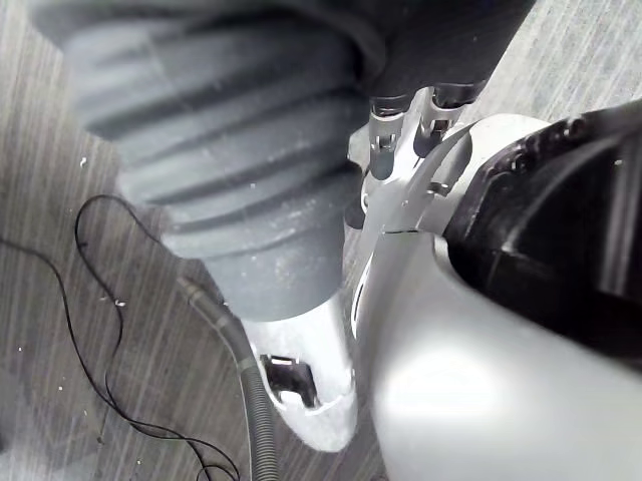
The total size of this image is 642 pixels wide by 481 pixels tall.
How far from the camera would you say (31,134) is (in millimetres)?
701

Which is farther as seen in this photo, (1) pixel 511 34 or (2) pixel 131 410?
(2) pixel 131 410

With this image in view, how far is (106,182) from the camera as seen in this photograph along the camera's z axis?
696 mm

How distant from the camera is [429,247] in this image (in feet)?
0.29

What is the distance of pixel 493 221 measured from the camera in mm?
63

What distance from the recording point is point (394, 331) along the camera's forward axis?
0.264 ft

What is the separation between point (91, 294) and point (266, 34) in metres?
0.93

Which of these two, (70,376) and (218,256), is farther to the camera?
(70,376)

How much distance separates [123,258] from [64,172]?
0.23m

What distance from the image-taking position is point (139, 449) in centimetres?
86.1

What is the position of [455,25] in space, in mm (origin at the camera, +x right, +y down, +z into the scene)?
(33, -53, 71)

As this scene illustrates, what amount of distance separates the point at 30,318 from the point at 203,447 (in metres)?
0.58

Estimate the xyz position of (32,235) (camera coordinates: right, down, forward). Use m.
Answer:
(-0.706, -0.044, 0.766)

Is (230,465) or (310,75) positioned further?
(230,465)

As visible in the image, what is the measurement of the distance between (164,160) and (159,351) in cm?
86.6

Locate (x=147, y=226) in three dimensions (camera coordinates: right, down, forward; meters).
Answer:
(-0.381, -0.061, 0.706)

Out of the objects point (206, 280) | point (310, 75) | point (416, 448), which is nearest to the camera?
point (310, 75)

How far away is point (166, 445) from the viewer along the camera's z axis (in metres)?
0.84

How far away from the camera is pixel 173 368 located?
78.7cm

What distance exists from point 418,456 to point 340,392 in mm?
22

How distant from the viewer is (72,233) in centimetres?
74.3

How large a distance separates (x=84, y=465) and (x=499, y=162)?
1.29 m

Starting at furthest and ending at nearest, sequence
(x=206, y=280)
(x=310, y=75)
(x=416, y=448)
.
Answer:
(x=206, y=280)
(x=416, y=448)
(x=310, y=75)
